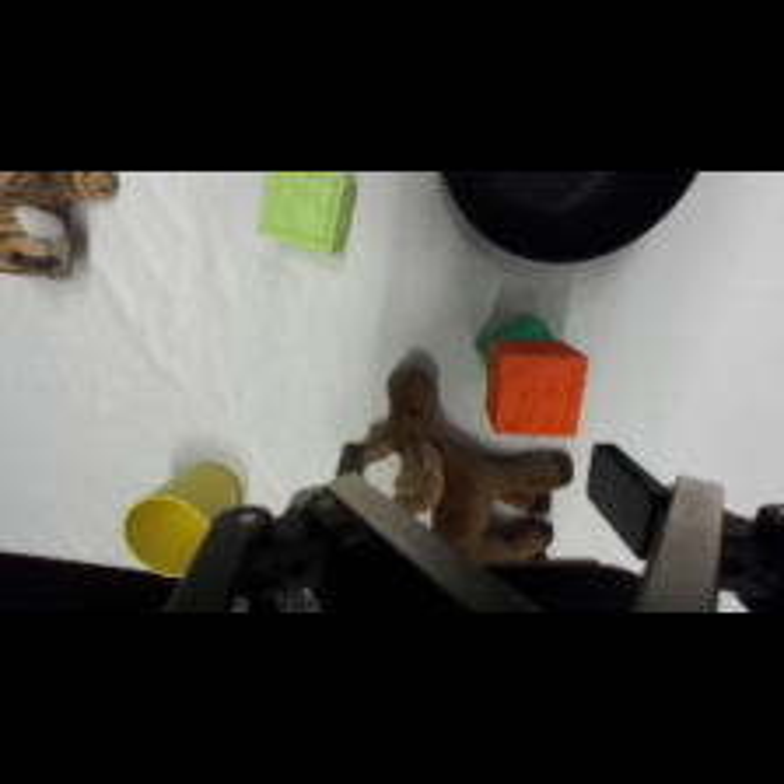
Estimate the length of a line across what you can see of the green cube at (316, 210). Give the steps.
Physical size: about 5.9 cm
Opposite edges: (263, 202), (346, 215)
Size in the image = sqrt((346 - 263)^2 + (215 - 202)^2) = 84 px
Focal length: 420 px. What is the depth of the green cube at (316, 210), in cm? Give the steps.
Distance from the camera = focal length * physical size / size in the image = 420 * 5.9 / 84 = 29.5 cm
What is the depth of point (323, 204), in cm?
29.9
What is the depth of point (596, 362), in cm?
37.1
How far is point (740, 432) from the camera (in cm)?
38.3
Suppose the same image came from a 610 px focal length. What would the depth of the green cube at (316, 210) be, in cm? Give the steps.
Distance from the camera = focal length * physical size / size in the image = 610 * 5.9 / 84 = 42.8 cm
